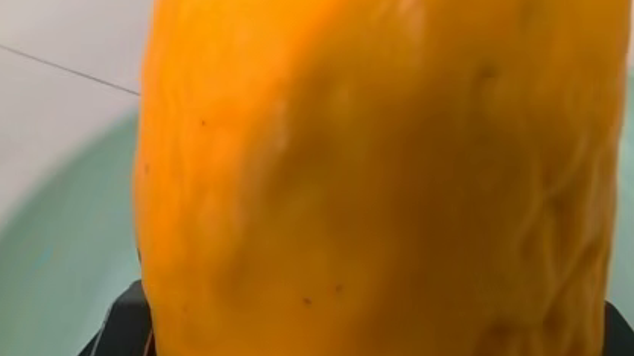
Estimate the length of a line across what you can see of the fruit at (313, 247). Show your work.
Physical size ≈ 4.8 cm
Edge pixels: (139, 247), (610, 247)
Size in pixels = 610 - 139 = 471 px
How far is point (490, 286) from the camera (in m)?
0.054
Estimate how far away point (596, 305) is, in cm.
6.0
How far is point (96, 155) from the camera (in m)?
0.202
